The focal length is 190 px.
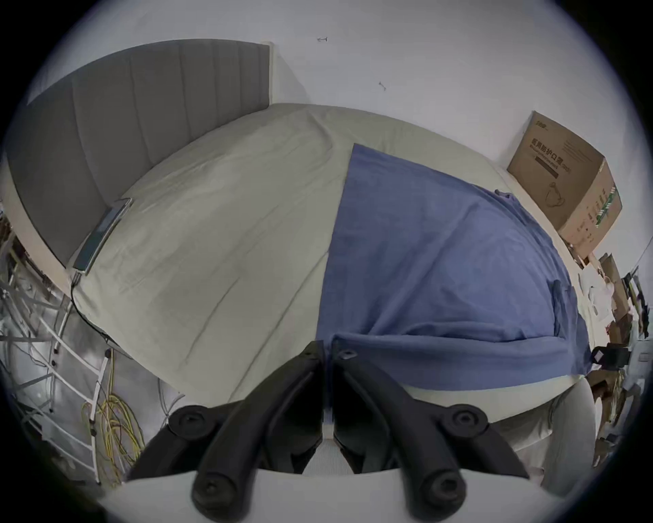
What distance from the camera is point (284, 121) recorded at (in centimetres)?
51.2

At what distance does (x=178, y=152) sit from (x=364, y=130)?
0.555 m

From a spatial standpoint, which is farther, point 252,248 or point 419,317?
point 252,248

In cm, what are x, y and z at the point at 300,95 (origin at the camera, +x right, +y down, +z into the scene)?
(-14.0, -89.3, 77.7)

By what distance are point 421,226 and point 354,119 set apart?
63.4cm

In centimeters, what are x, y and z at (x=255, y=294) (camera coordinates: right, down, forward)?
(-6.5, 2.9, 16.7)

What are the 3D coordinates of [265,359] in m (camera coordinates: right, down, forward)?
(-0.048, 0.076, 0.136)

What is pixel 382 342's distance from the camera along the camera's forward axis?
0.481ft

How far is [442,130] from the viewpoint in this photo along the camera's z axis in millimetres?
779

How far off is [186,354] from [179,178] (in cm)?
32.6

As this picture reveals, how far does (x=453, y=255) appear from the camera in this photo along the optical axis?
215 mm

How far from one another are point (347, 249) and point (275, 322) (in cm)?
10.9

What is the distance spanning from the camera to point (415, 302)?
17.5cm

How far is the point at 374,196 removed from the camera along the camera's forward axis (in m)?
0.274

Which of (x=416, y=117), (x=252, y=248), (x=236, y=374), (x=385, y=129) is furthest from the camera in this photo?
(x=416, y=117)

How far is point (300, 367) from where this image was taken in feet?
0.254

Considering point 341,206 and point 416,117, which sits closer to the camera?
point 341,206

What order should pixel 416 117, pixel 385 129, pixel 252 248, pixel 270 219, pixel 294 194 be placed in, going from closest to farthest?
pixel 252 248 < pixel 270 219 < pixel 294 194 < pixel 385 129 < pixel 416 117

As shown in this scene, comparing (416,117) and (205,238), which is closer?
(205,238)

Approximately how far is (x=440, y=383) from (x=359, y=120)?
807mm

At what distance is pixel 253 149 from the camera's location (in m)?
0.355

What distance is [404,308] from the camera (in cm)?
17.1

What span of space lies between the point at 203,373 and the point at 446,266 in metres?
0.270
